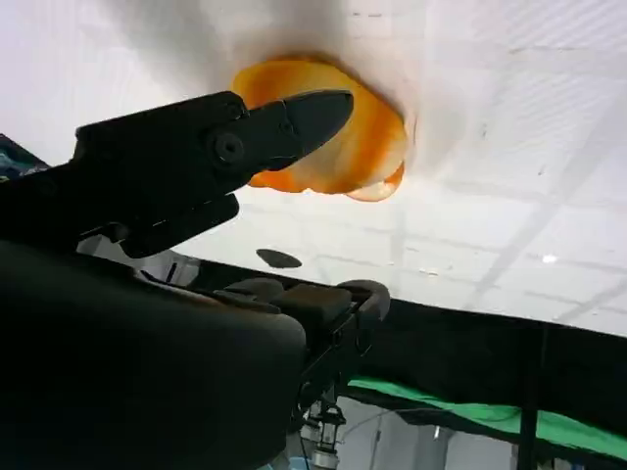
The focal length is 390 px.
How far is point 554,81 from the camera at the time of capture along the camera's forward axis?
5.80 inches

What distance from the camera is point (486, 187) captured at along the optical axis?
224mm

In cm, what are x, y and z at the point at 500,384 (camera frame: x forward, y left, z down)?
(71.1, -34.7, 27.3)

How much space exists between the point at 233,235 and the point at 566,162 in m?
0.333

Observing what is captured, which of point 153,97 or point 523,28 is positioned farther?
point 153,97

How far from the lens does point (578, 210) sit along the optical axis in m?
0.219

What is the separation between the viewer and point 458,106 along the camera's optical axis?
0.564 feet

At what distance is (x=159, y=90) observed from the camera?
221mm

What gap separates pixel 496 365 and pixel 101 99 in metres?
0.755

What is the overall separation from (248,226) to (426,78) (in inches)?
10.53

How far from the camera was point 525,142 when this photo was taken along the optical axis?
181 mm

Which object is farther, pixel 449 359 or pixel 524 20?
pixel 449 359

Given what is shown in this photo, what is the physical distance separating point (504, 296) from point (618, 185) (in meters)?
0.213

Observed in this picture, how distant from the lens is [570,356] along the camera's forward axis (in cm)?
68.8

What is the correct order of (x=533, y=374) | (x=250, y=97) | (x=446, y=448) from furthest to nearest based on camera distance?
1. (x=446, y=448)
2. (x=533, y=374)
3. (x=250, y=97)

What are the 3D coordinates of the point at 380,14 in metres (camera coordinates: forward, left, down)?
(0.141, -0.025, -0.084)

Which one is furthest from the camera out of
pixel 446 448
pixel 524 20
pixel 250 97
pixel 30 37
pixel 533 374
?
pixel 446 448

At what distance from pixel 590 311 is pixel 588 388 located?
416 mm

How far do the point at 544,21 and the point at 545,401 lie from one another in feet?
2.392

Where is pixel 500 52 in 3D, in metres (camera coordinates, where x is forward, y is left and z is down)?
(0.142, -0.069, -0.070)

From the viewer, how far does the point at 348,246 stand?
1.224 feet

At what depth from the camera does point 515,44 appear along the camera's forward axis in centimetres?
13.7

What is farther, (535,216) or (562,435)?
(562,435)
